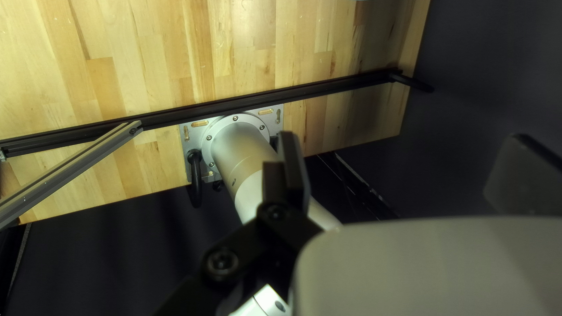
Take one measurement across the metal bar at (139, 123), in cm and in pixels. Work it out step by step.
Actual size ≈ 64.7 cm
Edge pixels: (2, 149), (392, 77)
Size in pixels = √((392 - 2)² + (149 - 77)²) = 397 px
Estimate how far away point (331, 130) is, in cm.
68.5
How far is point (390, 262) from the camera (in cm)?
6.9
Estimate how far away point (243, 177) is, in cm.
45.2
